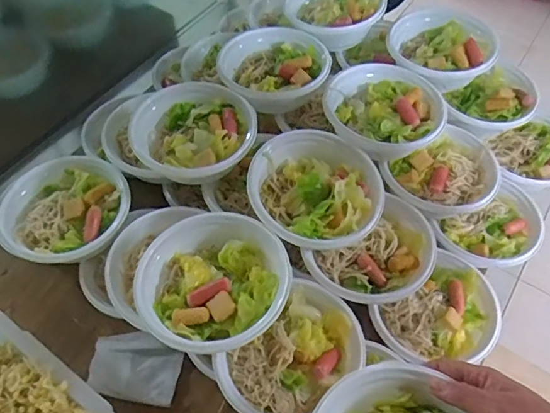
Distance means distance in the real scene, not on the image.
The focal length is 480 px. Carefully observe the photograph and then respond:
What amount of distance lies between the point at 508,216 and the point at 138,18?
0.816m

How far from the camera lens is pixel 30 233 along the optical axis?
0.643 metres

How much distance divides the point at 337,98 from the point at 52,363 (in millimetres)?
511

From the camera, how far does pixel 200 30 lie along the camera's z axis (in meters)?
1.076

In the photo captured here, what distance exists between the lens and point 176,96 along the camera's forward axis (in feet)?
2.247

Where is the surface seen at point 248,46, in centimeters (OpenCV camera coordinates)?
(-4.1, -24.3, 73.4)

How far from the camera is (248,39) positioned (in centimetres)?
72.5

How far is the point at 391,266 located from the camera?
616mm

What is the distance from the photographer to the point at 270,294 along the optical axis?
527mm

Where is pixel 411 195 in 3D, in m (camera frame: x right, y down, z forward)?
(0.186, -0.015, 0.656)

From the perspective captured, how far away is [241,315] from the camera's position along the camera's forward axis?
507 millimetres

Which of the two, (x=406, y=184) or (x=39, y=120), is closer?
(x=406, y=184)

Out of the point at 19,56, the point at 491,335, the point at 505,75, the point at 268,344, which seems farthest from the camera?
the point at 19,56

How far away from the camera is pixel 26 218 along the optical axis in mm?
651

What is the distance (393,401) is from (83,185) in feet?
1.583

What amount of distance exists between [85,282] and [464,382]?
0.477 m

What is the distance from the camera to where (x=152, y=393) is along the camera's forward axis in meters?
0.618

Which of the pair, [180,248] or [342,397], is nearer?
[342,397]

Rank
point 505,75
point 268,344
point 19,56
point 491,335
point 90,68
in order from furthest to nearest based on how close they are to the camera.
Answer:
point 90,68 > point 19,56 > point 505,75 > point 491,335 > point 268,344

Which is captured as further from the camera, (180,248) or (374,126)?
(374,126)

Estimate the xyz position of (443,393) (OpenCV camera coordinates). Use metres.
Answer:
(0.142, 0.157, 0.405)

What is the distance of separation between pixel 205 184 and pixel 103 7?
551 mm

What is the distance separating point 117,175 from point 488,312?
1.775 ft
